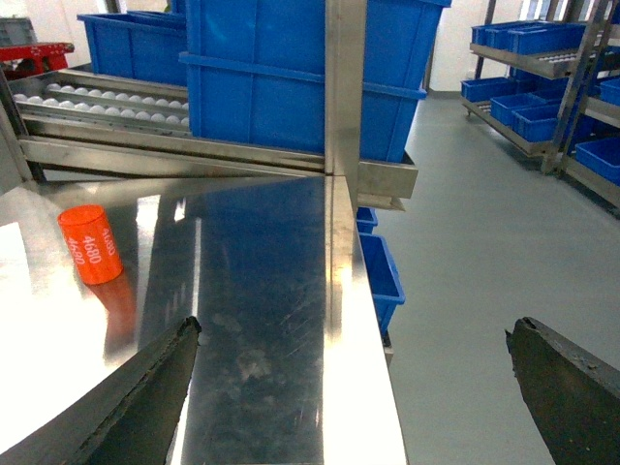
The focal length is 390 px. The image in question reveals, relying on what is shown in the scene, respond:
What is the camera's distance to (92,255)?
0.438 meters

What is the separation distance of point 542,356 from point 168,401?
8.3 cm

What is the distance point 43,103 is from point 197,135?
43.8cm

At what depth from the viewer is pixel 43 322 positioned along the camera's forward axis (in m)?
0.405

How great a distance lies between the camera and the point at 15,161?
727 mm

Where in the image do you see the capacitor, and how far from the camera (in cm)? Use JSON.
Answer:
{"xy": [90, 243], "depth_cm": 43.2}

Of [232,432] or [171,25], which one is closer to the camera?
[232,432]

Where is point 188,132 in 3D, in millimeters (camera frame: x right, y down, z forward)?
(-307, -261, 924)

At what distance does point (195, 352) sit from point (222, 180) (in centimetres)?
67.5

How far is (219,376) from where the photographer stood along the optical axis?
1.120 feet

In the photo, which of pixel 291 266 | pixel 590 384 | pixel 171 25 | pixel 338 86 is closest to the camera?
pixel 590 384

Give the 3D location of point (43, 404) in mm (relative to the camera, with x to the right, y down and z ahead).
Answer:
(-226, 135, 318)

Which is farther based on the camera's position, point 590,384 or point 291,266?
point 291,266

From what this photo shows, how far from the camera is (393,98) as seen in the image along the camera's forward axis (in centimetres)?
76.3

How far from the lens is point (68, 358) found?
360mm

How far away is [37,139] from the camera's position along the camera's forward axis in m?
0.730

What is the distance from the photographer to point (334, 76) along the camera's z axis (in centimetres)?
65.9

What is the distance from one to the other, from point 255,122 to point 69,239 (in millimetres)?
469
